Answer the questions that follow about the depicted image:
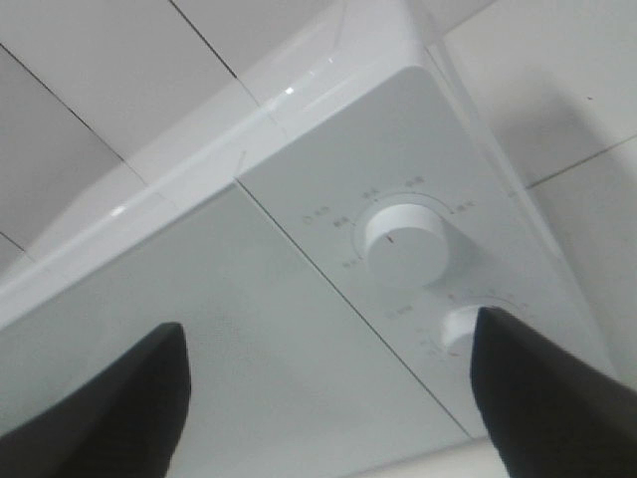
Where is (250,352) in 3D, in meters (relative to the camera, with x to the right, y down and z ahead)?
(-0.039, 0.075, 0.285)

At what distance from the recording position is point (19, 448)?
62 millimetres

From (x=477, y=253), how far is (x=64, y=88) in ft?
2.567

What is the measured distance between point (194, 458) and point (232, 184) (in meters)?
0.226

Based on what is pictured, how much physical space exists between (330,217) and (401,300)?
5.9 centimetres

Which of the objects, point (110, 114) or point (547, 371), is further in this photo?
point (110, 114)

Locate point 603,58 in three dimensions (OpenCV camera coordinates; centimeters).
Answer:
(34.2, -19.5, 60.3)

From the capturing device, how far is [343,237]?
0.765 ft

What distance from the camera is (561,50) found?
68.1cm

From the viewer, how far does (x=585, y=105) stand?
1.814ft

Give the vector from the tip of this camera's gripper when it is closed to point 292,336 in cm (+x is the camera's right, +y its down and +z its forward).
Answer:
(-1.5, 3.2, 15.5)

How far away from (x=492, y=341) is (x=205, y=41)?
773 mm

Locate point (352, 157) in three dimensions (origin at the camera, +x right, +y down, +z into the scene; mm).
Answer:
(14, -27, 210)

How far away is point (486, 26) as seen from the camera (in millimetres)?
920

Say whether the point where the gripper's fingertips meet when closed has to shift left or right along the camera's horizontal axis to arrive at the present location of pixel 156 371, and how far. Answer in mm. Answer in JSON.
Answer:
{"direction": "left", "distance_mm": 29}

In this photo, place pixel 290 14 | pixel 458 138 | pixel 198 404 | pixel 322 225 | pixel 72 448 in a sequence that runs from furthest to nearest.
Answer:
1. pixel 290 14
2. pixel 198 404
3. pixel 322 225
4. pixel 458 138
5. pixel 72 448

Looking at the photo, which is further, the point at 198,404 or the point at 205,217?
the point at 198,404

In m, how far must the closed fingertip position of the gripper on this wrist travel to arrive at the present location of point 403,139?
0.111

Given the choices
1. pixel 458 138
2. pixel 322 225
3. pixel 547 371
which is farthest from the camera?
pixel 322 225

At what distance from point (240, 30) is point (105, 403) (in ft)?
2.572

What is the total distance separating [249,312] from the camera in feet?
0.879

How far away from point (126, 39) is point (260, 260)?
25.86 inches

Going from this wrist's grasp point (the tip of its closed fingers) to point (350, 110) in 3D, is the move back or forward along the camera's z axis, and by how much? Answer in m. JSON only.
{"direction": "forward", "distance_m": 0.081}

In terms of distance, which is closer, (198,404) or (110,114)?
(198,404)

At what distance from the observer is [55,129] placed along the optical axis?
83.7cm

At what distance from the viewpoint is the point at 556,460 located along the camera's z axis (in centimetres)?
8.0

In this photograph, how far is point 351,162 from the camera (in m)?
0.212
